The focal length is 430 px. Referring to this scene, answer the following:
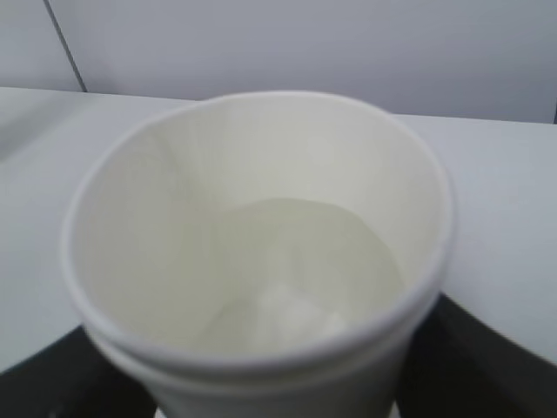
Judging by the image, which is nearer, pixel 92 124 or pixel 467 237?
pixel 467 237

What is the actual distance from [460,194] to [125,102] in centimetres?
29.2

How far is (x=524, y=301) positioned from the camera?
15.0cm

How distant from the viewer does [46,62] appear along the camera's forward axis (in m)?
0.430

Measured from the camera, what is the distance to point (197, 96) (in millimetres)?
379

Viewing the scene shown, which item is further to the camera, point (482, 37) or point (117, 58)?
point (117, 58)

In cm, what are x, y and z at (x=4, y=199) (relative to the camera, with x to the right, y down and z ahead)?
(-17.8, 0.4, 27.8)

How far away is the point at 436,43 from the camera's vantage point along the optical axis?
27.4cm

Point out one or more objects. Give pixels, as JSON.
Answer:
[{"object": "cup", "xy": [262, 262]}]

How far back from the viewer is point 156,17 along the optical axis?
0.347 m

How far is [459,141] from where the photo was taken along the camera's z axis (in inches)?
9.26

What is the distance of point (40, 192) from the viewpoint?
27.8 centimetres

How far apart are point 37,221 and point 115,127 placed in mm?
110

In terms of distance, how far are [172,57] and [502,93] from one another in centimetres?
25.5

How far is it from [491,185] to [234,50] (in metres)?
0.219

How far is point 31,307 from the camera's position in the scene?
0.194 m

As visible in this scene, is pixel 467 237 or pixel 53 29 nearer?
pixel 467 237

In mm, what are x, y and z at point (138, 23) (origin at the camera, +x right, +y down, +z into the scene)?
(-117, -141, 357)
